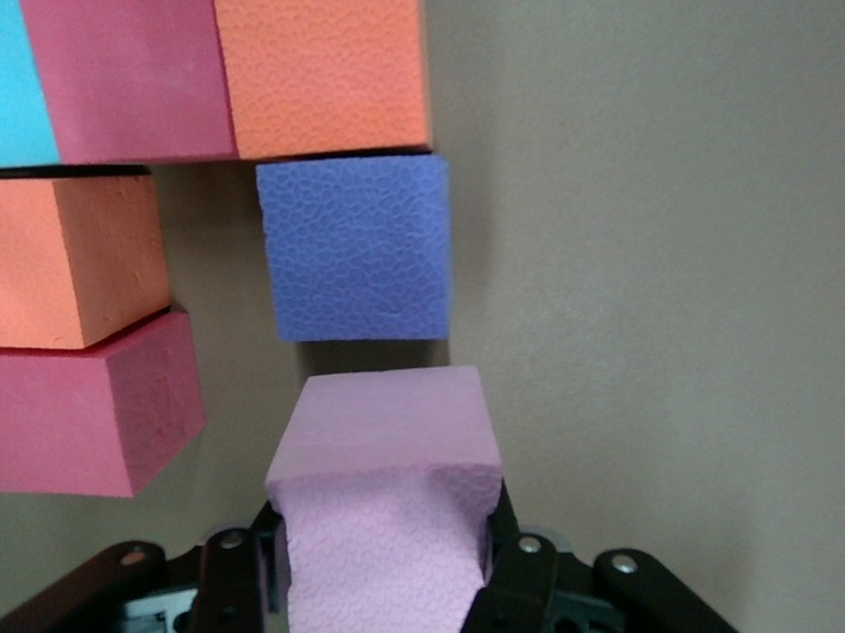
**Question:** Estimate the purple block near (355, 248)'s real width, not how big it looks in the image.
**Answer:** 0.060 m

**Question:** Tell me the distance from the viewpoint to the purple block near (355, 248).
**Answer:** 0.164 m

**Question:** What's the depth to the pink block near (382, 508)?
**Answer:** 0.125 m

